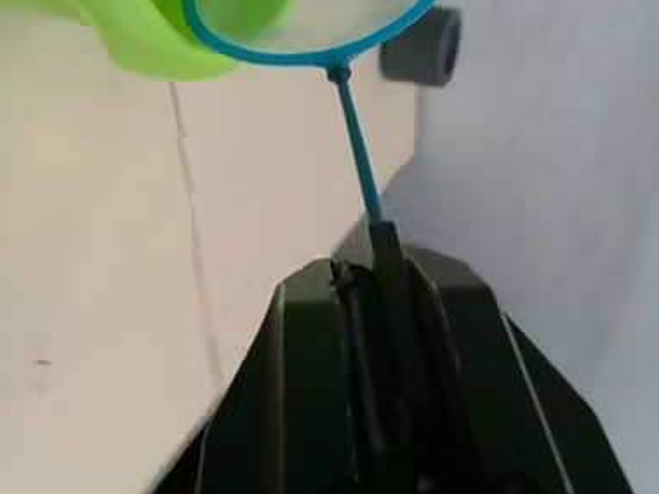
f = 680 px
Q1. Need the farther of the point at (560, 46) and the point at (14, 254) from the camera.
A1. The point at (560, 46)

Q2. distance camera the point at (595, 240)
A2. 30.4 in

Q3. I need to know if the point at (635, 206) is closer than 50 in to the camera.
A3. Yes

Q4. The point at (569, 173) — depth?
A4. 29.3 in

Q5. Give me the depth of the point at (435, 106).
A5. 30.3 in

Q6. At what distance from the camera does the point at (625, 146) appear?
A6. 27.6 in

Q7. What's the 3D distance the point at (14, 254) to the point at (435, 106)?
A7. 22.8 in

